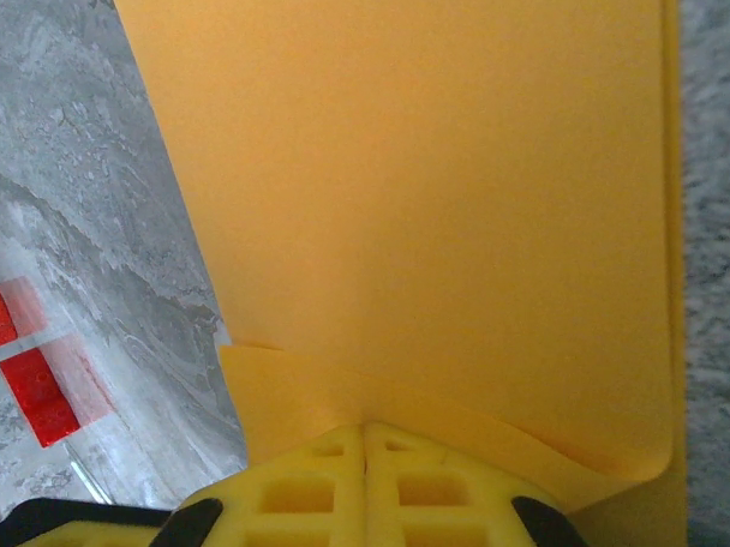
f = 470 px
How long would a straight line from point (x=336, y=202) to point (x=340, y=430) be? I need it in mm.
42 millimeters.
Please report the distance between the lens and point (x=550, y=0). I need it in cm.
4 centimeters.
